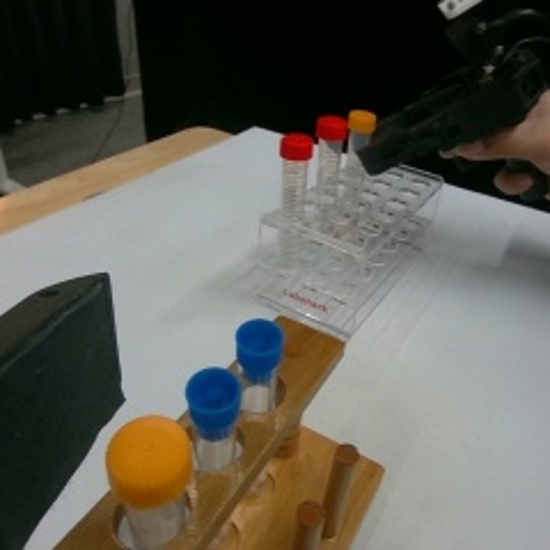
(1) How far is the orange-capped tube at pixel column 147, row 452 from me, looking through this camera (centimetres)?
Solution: Approximately 12.4 cm.
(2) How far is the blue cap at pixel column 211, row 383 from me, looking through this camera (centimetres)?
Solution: Approximately 15.0 cm.
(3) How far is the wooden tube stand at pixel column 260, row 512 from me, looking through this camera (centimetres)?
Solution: Approximately 22.8 cm.
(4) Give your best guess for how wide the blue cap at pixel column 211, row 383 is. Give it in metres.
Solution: Approximately 0.014 m.
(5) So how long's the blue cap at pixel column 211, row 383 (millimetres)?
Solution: Approximately 21 mm.
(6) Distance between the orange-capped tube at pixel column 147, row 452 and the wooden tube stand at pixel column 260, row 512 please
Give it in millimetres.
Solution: Approximately 124 mm.
